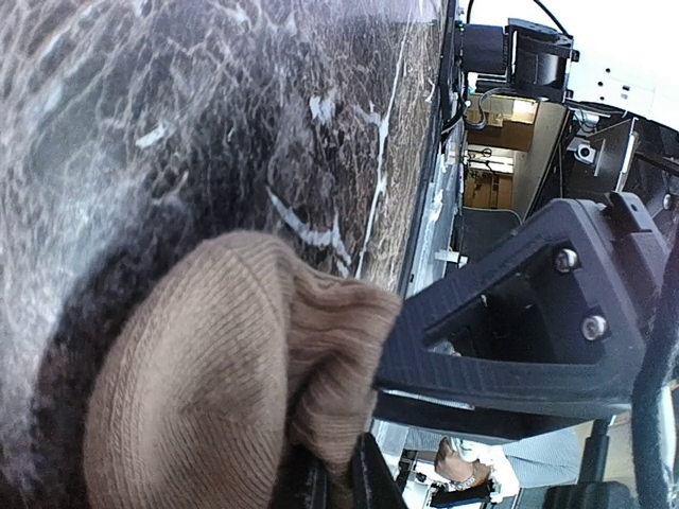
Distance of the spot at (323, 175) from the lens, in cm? From the viewpoint of this photo, the spot at (323, 175) is 10.9cm away.
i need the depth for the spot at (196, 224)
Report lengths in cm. The camera is separated from the spot at (196, 224) by 6.1cm.
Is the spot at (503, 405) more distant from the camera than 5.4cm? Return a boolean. true
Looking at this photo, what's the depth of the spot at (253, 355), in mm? The spot at (253, 355) has a depth from the camera of 67mm.
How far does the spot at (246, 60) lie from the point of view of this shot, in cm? The spot at (246, 60) has a depth from the camera of 6.4cm.
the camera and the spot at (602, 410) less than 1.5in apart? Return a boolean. false
